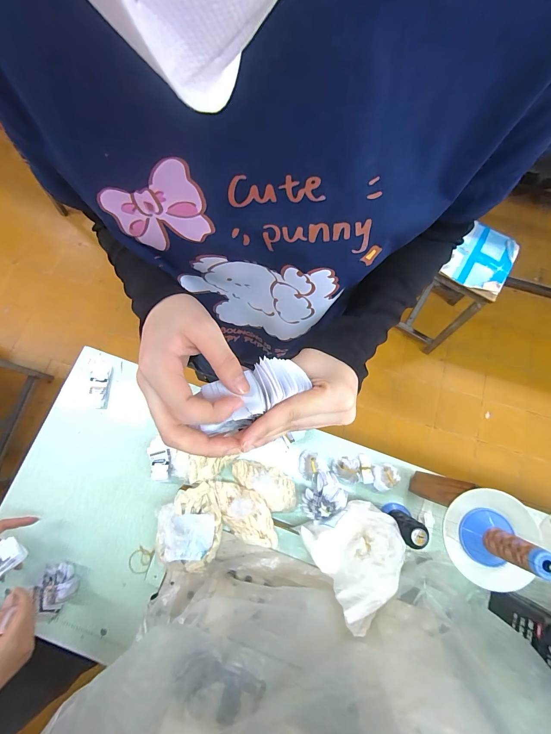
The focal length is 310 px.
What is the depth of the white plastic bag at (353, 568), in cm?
54.7
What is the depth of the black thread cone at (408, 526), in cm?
58.5
